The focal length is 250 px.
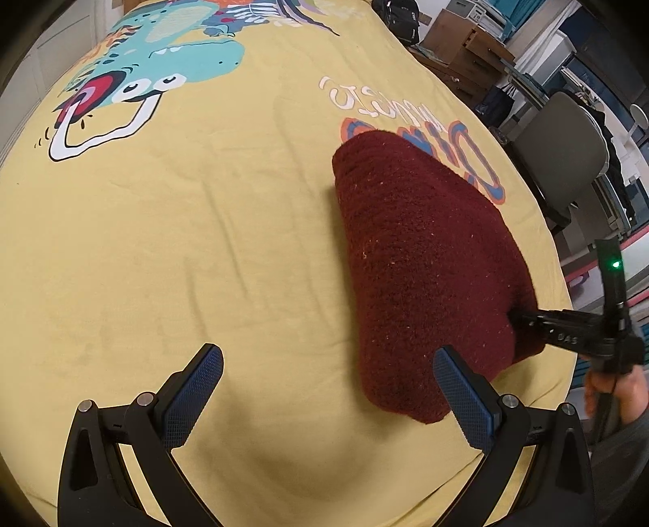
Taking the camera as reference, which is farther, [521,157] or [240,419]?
[521,157]

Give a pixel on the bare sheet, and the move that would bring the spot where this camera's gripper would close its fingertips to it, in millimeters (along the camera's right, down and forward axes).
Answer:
(162,243), offset (-158, -64, 71)

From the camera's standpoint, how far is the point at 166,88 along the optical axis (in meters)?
0.271

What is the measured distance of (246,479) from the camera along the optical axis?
0.152 meters

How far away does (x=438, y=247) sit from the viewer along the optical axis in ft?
0.575

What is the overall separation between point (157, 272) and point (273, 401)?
0.506ft

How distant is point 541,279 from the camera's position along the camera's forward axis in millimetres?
350

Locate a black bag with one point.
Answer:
[395,16]

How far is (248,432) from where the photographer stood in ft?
0.554

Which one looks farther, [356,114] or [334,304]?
[356,114]

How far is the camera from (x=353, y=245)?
205 mm

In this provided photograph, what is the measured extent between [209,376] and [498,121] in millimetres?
2012

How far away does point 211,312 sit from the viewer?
195mm

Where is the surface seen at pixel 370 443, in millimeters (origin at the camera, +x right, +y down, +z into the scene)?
(39, 158, 191)

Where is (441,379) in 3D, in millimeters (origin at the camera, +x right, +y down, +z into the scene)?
(51, 48, 97)

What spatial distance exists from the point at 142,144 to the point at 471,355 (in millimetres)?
425

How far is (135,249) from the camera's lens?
0.191 metres

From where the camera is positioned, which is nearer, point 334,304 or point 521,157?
point 334,304

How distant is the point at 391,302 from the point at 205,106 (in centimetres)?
36.1

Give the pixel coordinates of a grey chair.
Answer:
[564, 149]
